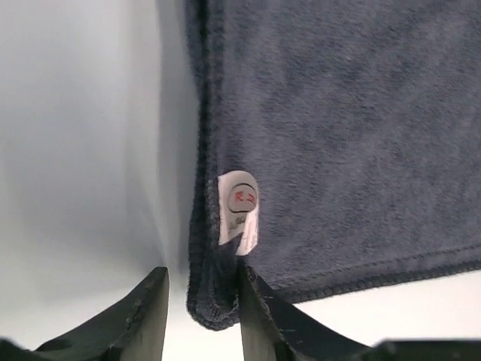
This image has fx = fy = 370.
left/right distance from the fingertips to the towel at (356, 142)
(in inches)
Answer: 2.5 to the right
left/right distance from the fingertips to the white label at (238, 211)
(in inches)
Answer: 0.6 to the right
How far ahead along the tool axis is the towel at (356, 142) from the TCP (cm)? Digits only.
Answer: 3.7
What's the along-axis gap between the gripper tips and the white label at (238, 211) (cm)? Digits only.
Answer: 1.1
